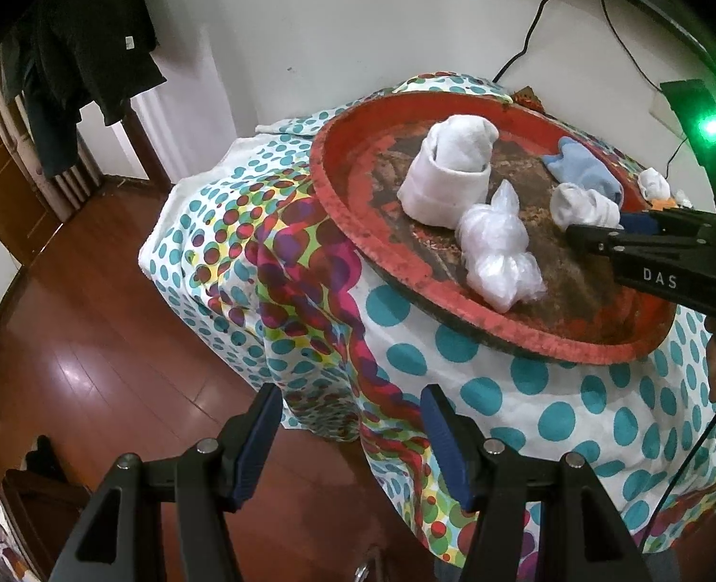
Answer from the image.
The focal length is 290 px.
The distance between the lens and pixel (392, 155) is 9.7 inches.
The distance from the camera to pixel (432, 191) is 6.5 inches.
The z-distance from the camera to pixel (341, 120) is 8.7 inches.
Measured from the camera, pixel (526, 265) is 5.5 inches away.
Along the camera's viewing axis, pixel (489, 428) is 5.4 inches out.
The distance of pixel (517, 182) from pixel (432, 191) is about 5.0 inches.
